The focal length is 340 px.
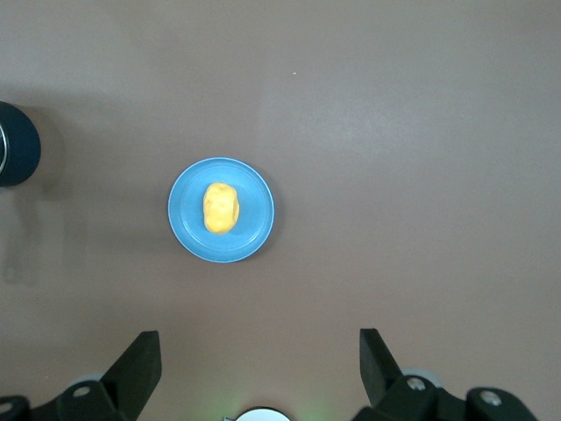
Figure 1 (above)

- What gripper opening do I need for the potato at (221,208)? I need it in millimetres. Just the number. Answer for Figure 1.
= 63
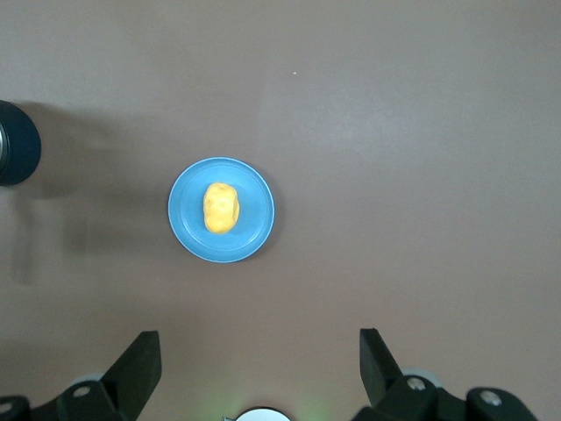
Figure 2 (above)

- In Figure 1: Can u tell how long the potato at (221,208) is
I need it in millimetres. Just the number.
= 91
